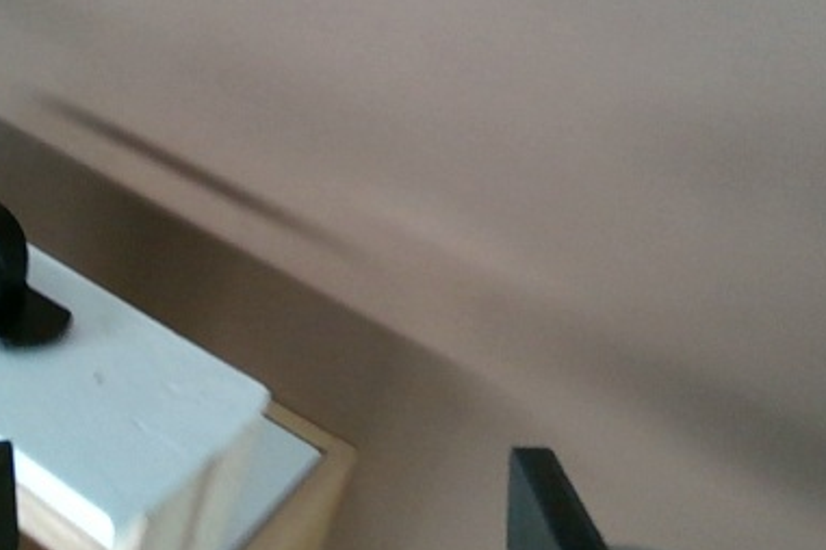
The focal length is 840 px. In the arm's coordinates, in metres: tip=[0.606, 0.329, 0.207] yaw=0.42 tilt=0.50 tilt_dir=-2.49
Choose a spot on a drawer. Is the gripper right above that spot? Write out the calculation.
Drawer: at (59, 393)
Going straight down, the gripper lands at: (528, 204)
Error right in the image: about -0.101 m
Error up in the image: about -0.030 m
Image right, in the arm's axes = (cos(yaw), sin(yaw)) = (cos(0.42), sin(0.42)) = (0.913, 0.408)
Image up, in the arm's axes = (-sin(yaw), cos(yaw)) = (-0.408, 0.913)
Move = error right * image right + error up * image up = -0.101 * (0.913, 0.408) + (-0.030) * (-0.408, 0.913) = (-0.080, -0.069) m
Goal = tip + move = (0.606, 0.329) + (-0.080, -0.069) = (0.526, 0.260) m
Length of the move = sqrt((-0.080)^2 + (-0.069)^2) = 0.106 m
Lined up (within 0.02 m)? 0.106 >= 0.02, so no
